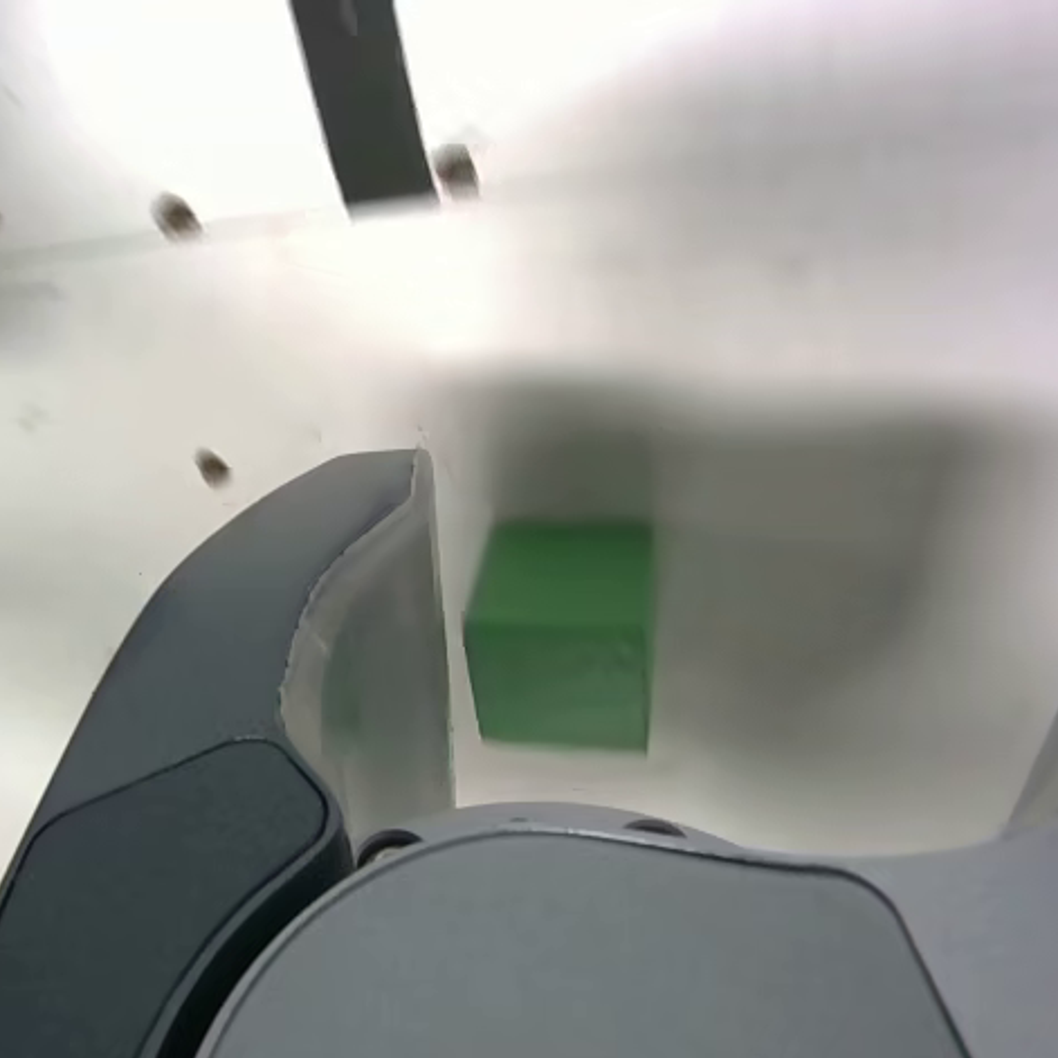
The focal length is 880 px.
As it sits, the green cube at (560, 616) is 4 cm tall.
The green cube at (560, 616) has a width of 4 cm.
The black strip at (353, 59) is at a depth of 16 cm.
